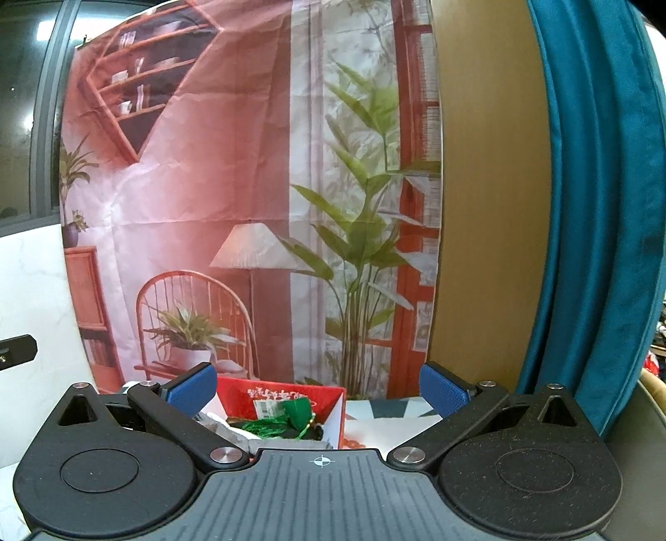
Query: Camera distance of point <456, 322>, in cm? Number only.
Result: 79.6
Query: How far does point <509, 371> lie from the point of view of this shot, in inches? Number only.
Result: 27.9
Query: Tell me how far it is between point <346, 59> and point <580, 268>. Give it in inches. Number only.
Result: 28.5
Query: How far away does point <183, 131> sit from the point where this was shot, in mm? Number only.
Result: 730
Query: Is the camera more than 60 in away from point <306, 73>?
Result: No.
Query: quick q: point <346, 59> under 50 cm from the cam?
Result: No.
